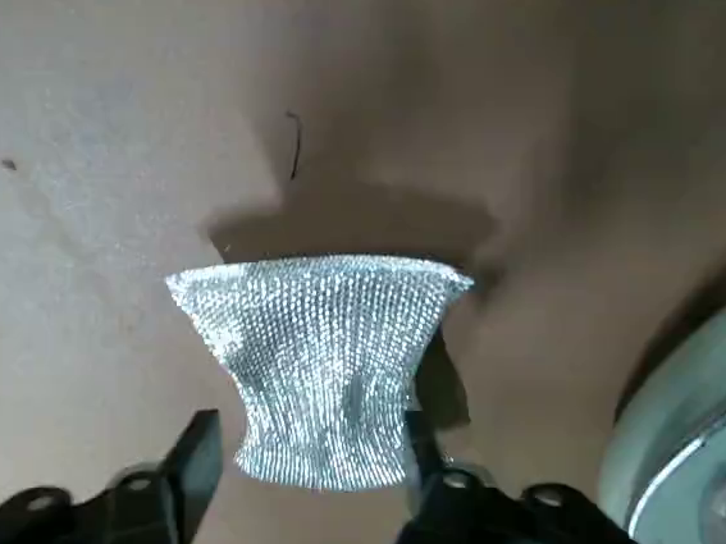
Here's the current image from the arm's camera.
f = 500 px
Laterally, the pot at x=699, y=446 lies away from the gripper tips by 4.3 inches to the right.
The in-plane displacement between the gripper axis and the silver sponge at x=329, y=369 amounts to 0.2 inches to the right and 0.6 inches up.
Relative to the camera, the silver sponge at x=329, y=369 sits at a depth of 6.5 inches.
